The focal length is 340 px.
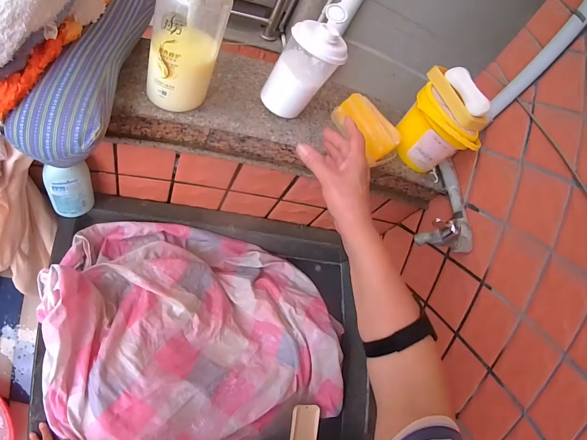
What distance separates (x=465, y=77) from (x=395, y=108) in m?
0.21

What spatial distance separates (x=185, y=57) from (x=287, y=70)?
14.4 cm

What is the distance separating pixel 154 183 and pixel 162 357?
0.32 metres

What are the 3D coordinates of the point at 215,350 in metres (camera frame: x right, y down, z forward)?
(-0.145, 0.253, 0.613)

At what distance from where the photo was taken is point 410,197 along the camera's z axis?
677mm

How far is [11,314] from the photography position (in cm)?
93.3

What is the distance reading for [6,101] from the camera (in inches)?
9.98

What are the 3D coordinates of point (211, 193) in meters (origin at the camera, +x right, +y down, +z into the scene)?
(-0.156, -0.053, 0.640)

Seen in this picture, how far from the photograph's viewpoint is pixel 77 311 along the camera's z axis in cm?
42.2

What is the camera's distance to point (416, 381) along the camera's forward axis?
32.1cm

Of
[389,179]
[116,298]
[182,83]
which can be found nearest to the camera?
[182,83]

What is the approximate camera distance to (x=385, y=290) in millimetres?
353

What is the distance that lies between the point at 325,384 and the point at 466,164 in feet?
1.79

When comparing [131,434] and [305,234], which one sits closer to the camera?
[131,434]

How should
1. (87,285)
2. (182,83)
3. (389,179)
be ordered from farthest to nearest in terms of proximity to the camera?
(389,179) > (87,285) > (182,83)

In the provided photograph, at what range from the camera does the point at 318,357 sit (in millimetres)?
697

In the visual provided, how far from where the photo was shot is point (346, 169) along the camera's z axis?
39.0 centimetres

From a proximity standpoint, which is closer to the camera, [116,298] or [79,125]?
[79,125]

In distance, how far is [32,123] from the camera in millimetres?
282

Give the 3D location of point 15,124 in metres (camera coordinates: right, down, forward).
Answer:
(-0.296, -0.119, 0.273)

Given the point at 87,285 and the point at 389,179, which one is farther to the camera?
the point at 389,179

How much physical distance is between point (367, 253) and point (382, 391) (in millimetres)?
157

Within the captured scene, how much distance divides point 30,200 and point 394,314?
0.63 m
